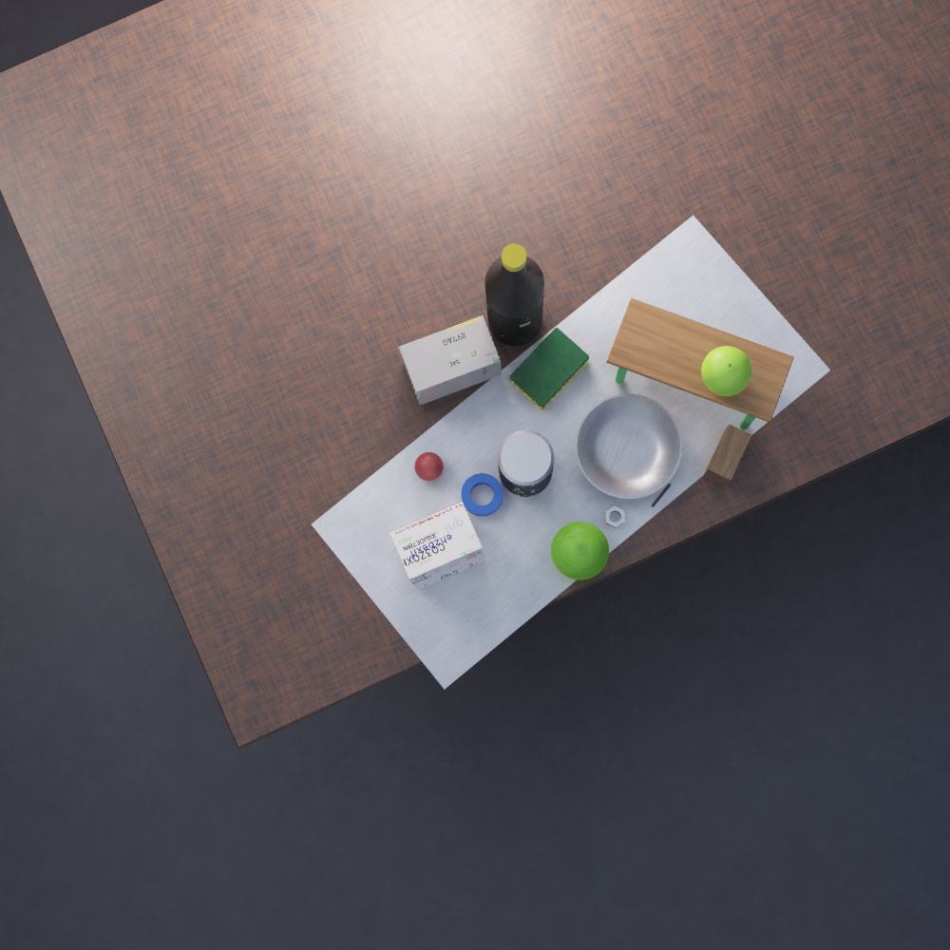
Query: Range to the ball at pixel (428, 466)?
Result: 2.06 metres
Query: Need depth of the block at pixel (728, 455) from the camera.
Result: 2.04 metres
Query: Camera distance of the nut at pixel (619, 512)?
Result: 2.07 metres
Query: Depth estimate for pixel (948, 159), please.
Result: 2.15 metres
